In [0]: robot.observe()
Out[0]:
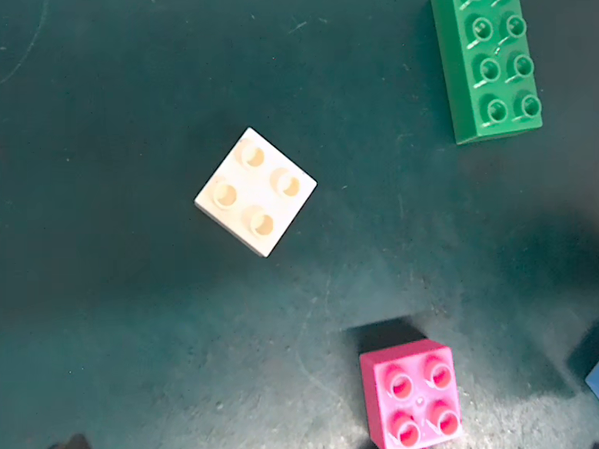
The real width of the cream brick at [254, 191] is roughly 3.1 centimeters.
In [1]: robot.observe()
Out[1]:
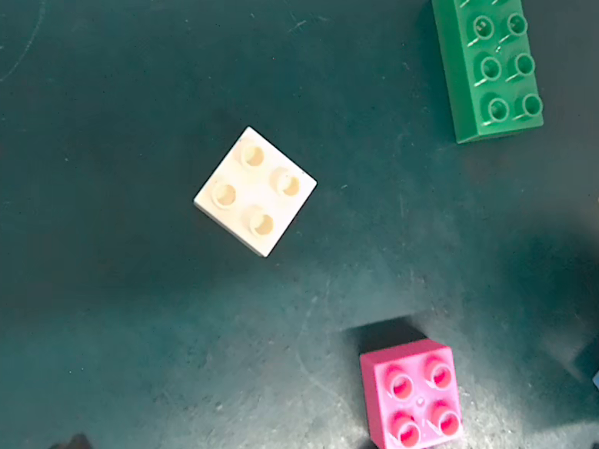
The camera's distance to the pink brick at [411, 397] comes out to 18.9 centimeters.
